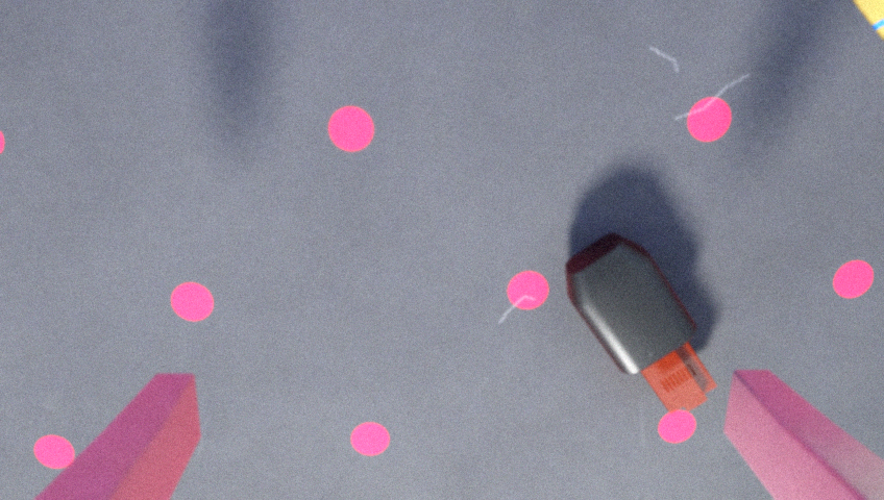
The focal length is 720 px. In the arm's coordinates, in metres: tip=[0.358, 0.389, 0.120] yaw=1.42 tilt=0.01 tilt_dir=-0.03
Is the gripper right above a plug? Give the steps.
Plug: at (638, 319)
Going straight down, the gripper lands at: (456, 324)
Gap right in the image: about 0.036 m
Gap up in the image: about 0.007 m
Image right, in the arm's axes = (cos(yaw), sin(yaw)) = (cos(1.42), sin(1.42)) = (0.150, 0.989)
Image up, in the arm's axes = (-sin(yaw), cos(yaw)) = (-0.989, 0.150)
Move = gap right * image right + gap up * image up = 0.036 * (0.150, 0.989) + 0.007 * (-0.989, 0.150) = (-0.002, 0.037) m
New position = tip + move = (0.358, 0.389) + (-0.002, 0.037) = (0.356, 0.426) m
Length of the move = sqrt((-0.002)^2 + 0.037^2) = 0.037 m
Lined up (within 0.02 m)? 0.037 >= 0.02, so no
